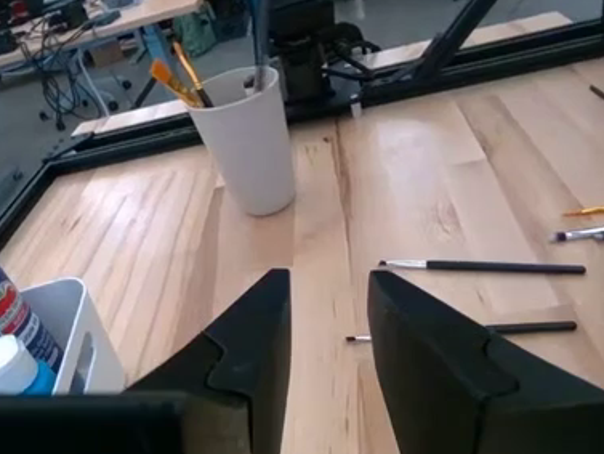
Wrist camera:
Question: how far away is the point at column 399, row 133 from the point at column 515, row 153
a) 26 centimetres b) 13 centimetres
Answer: b

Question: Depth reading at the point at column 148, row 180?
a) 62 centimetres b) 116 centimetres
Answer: a

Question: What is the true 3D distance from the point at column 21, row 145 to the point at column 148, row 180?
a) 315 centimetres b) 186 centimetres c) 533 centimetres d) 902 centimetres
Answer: a

